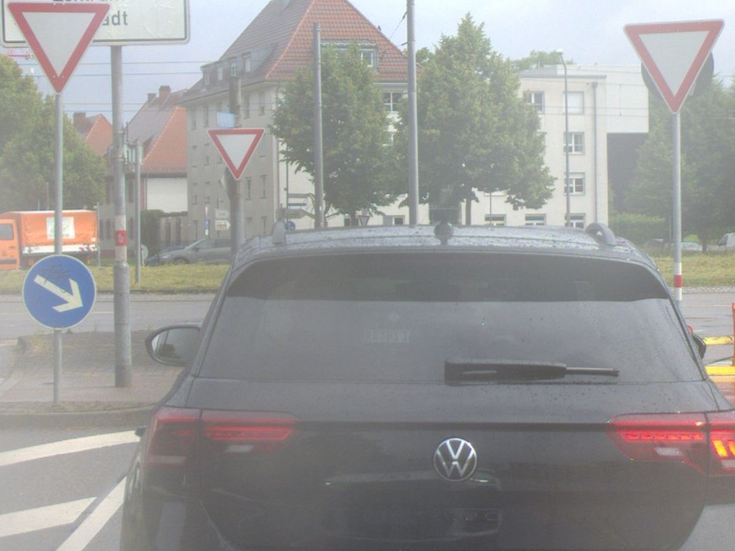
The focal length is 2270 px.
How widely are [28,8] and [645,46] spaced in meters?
4.93

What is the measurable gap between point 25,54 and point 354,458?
504 inches

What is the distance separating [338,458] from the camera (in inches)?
223

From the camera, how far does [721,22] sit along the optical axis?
18.1m

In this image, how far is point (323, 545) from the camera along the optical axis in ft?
18.7

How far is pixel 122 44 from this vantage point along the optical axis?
72.9ft

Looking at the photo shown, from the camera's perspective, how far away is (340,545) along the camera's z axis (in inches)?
224

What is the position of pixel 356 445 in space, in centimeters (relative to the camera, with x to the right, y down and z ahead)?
(-3, 42, 570)

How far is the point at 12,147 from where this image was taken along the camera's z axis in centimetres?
2213

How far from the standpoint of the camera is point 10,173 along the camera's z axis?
18.0 meters

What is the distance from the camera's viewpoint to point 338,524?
567cm

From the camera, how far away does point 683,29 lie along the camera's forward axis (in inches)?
717

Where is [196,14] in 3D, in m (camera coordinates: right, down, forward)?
(-1.68, -2.54, 22.34)

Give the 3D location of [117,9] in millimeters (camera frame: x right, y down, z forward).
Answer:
(-2438, -2582, 22259)
